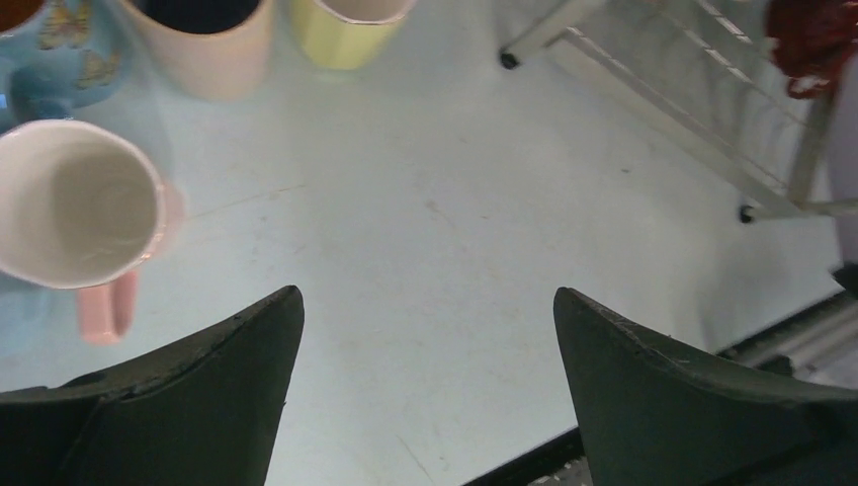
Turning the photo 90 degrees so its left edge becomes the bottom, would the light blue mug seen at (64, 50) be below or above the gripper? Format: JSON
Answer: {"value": "below"}
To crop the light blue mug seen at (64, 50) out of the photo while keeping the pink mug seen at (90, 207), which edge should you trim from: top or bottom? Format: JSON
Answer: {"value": "top"}
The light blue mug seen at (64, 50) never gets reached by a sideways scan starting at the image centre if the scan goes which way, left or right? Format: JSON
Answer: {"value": "right"}
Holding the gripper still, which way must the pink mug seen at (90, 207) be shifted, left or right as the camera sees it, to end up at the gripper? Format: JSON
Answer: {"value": "right"}
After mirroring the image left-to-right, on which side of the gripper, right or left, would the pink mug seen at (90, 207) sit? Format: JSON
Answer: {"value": "right"}
